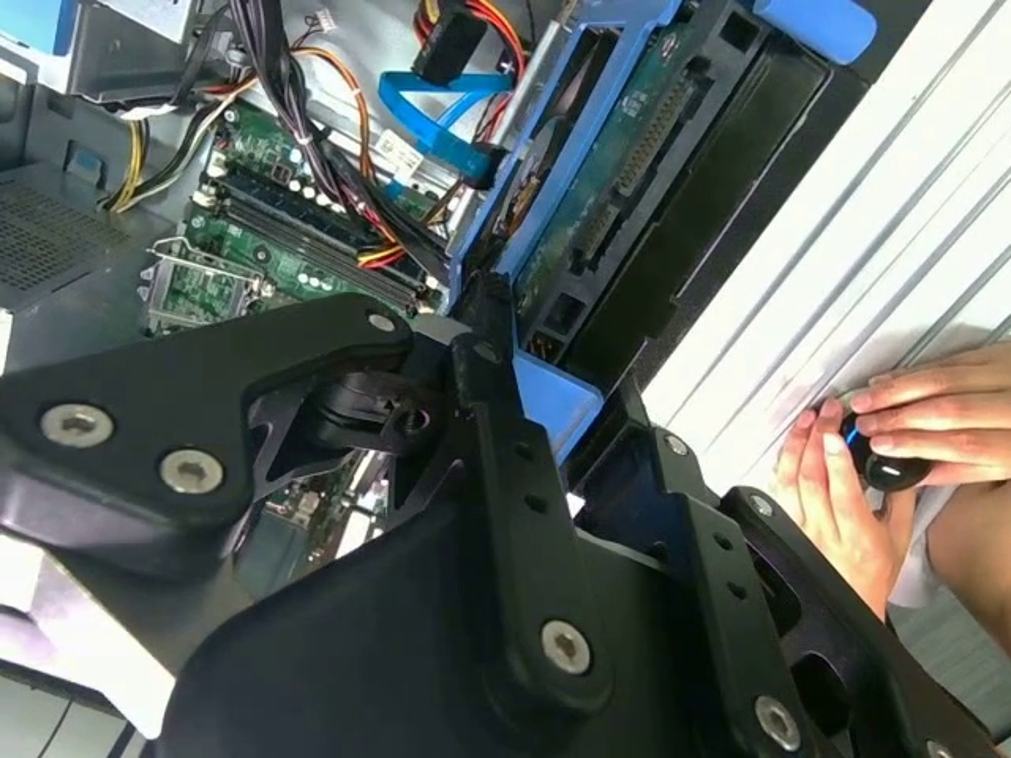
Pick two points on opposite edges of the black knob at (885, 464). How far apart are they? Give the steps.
Physical span ≈ 5.7 cm
Edges: (843, 438), (917, 484)
Apparent span = √((917 − 843)² + (484 − 438)²) = 87 px
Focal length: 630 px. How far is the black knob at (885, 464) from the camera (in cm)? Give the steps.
Distance from the camera = focal length × physical span / apparent span = 630 × 5.7 / 87 = 41.3 cm
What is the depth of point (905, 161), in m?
0.385
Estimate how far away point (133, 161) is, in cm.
35.5
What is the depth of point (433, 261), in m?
0.330
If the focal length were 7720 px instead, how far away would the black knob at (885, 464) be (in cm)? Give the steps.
Distance from the camera = focal length × physical span / apparent span = 7720 × 5.7 / 87 = 505.8 cm
